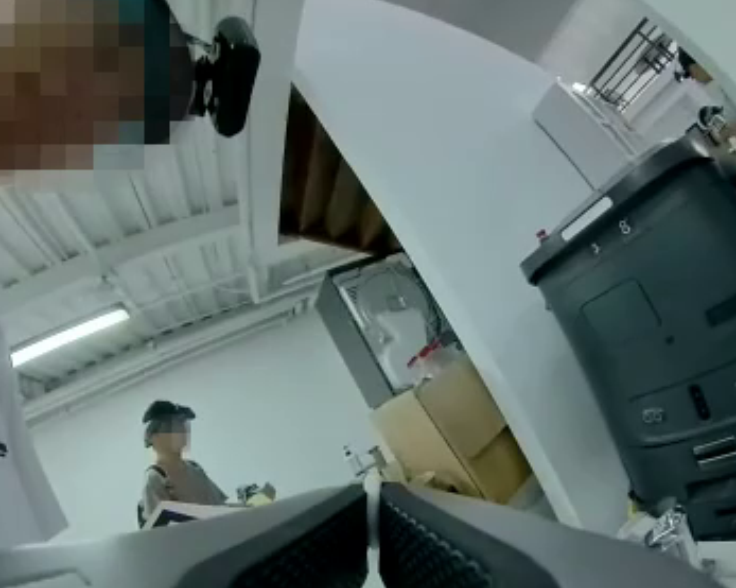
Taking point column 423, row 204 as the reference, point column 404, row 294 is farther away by 0.9 metres.
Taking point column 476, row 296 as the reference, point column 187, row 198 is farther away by 1.0 metres.
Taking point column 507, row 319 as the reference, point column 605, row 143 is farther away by 0.5 metres.
